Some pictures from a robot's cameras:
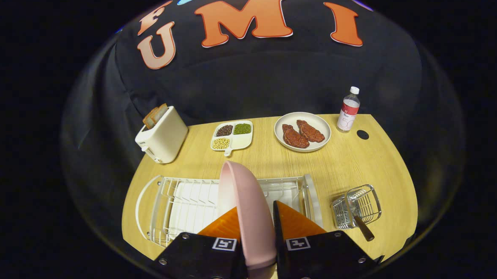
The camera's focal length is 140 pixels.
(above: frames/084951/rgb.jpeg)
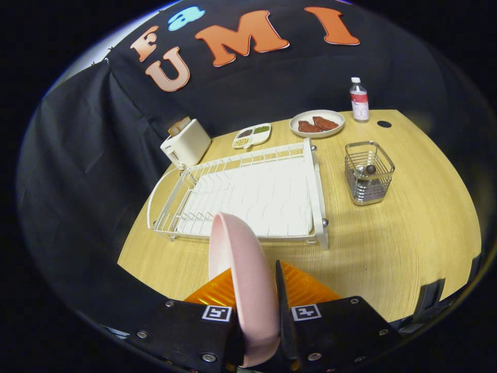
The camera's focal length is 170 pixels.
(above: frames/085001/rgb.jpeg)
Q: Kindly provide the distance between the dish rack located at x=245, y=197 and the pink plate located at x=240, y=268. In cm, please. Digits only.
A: 31.7
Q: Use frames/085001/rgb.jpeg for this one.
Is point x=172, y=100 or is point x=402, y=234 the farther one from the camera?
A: point x=172, y=100
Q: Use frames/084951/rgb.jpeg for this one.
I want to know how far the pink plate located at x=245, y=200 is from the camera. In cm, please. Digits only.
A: 9.6
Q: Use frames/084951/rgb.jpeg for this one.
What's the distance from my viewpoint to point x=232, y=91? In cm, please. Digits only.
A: 56.3
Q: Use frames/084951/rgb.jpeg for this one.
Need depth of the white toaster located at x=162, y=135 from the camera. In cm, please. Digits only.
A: 40.5
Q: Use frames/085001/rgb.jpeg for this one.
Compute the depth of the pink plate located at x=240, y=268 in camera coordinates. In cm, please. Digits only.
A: 8.9
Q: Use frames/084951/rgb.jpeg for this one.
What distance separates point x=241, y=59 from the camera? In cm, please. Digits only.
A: 44.3
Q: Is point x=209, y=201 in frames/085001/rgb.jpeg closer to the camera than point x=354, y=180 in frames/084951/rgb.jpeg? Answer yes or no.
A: No
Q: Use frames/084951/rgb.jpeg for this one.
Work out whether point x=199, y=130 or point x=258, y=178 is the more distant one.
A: point x=199, y=130
